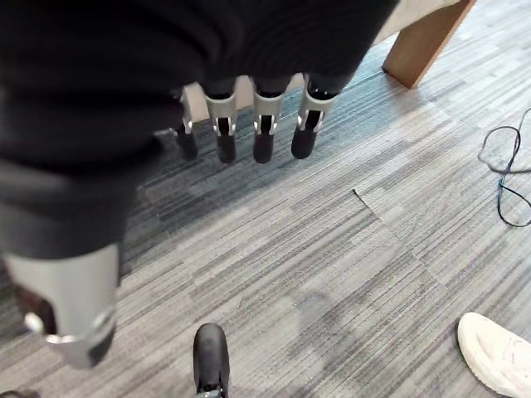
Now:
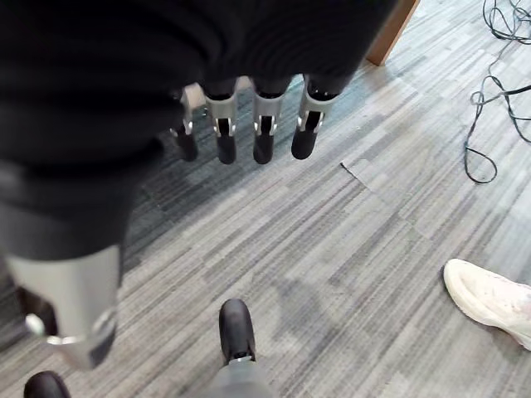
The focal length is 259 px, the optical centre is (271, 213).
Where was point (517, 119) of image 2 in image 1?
out of view
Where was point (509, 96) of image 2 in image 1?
out of view
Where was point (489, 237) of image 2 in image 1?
on the gripper
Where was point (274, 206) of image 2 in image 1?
[274, 227]
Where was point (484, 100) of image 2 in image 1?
moved
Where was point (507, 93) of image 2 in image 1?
out of view
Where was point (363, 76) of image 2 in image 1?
on the gripper
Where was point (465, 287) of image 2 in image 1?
on the gripper
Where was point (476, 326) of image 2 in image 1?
on the gripper
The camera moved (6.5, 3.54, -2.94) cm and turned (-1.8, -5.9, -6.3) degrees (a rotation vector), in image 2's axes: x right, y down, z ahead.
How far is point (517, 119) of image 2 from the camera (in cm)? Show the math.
In image 1: out of view, so can't triangulate
Estimated depth ≈ 4.9 cm
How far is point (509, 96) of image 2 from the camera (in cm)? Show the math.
In image 1: out of view, so can't triangulate
Estimated depth ≈ 4.7 cm
